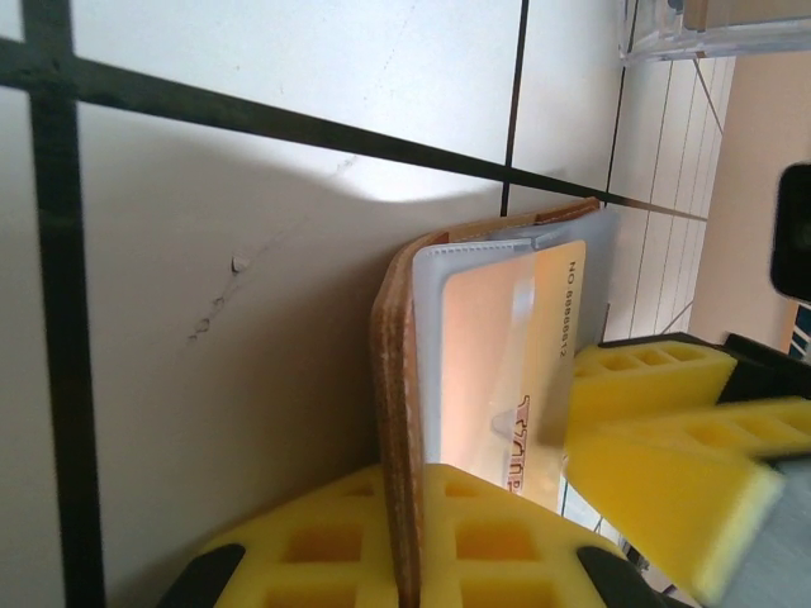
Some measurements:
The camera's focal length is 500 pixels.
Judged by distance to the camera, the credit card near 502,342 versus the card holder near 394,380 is farther.
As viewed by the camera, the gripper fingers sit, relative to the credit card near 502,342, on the left.
